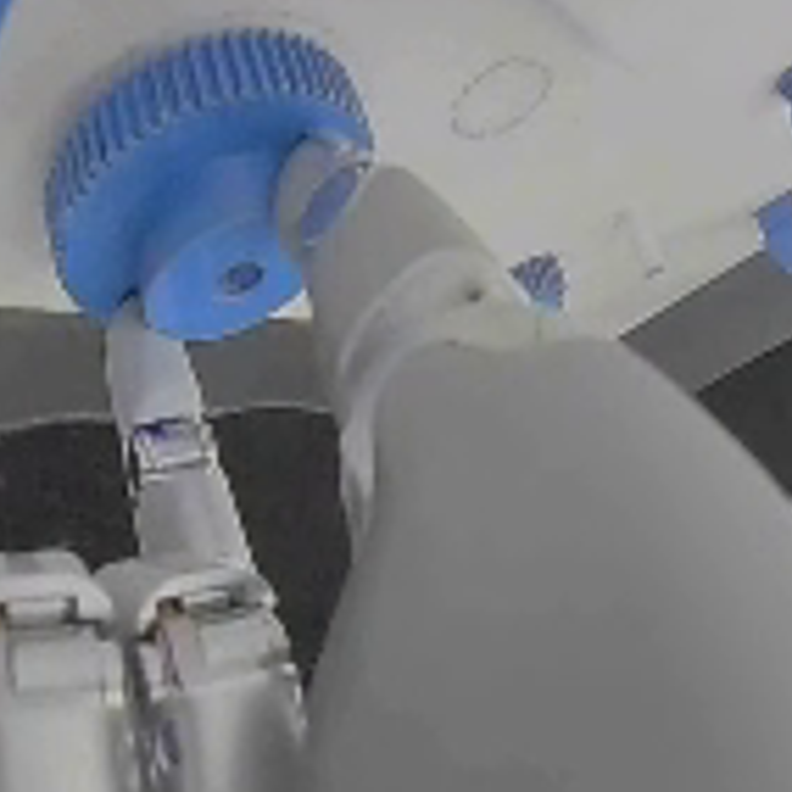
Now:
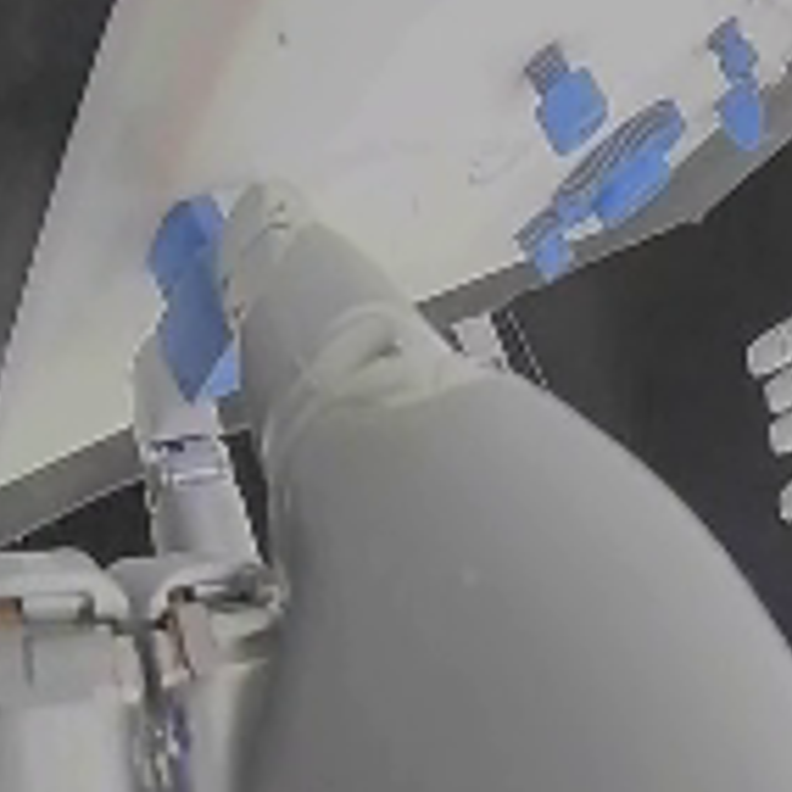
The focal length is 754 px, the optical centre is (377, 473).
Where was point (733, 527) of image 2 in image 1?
hidden
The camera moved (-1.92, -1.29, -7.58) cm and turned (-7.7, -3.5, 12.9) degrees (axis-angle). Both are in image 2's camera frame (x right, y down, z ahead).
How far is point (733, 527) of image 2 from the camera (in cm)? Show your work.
Same point in image 1: hidden, so can't triangulate
Depth ~ 108.9 cm
